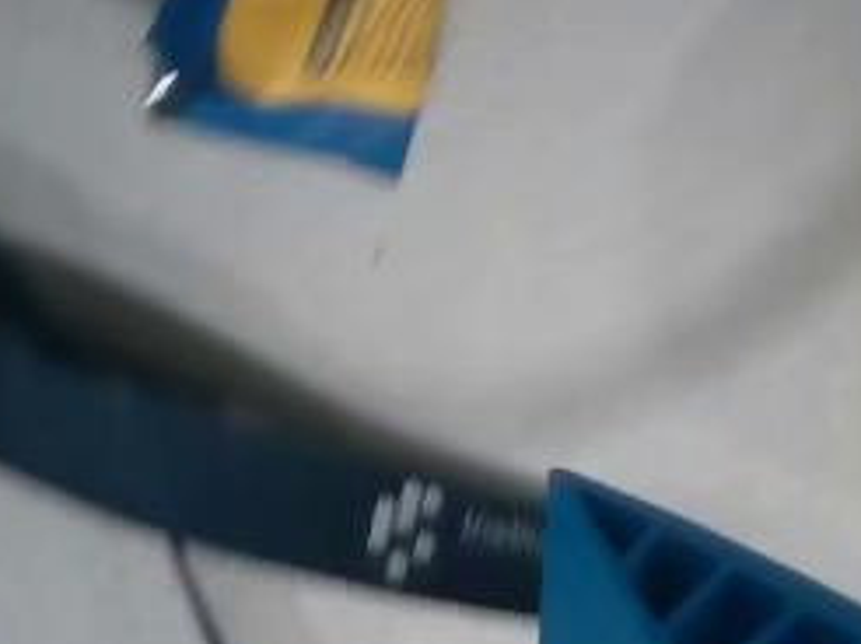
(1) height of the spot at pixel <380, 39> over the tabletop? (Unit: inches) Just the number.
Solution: 1
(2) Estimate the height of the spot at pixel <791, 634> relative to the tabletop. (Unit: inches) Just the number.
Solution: 8
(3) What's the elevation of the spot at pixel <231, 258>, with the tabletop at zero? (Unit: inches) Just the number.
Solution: 0
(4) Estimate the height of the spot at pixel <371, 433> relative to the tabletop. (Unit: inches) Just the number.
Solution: 0
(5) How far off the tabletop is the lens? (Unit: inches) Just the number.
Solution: 12
